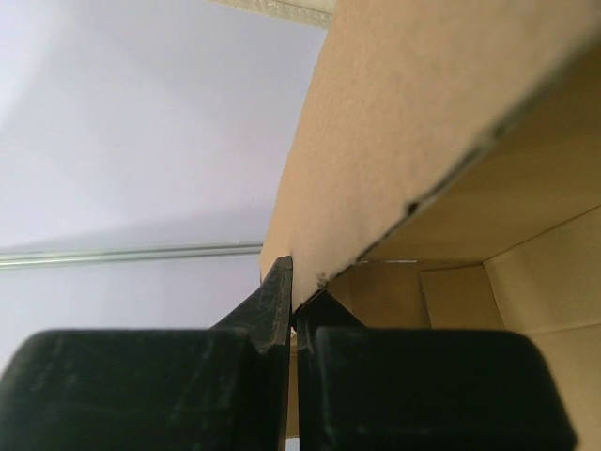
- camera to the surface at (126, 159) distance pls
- 72.1cm
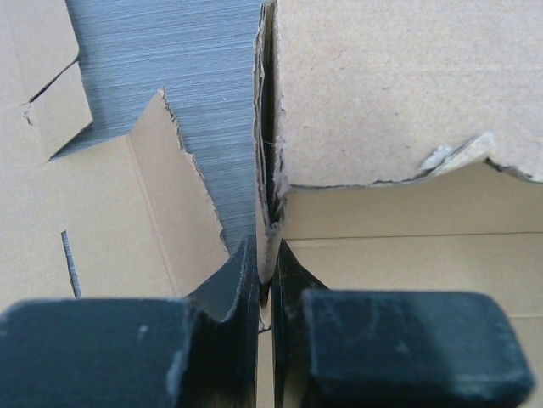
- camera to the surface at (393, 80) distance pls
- 9.2cm
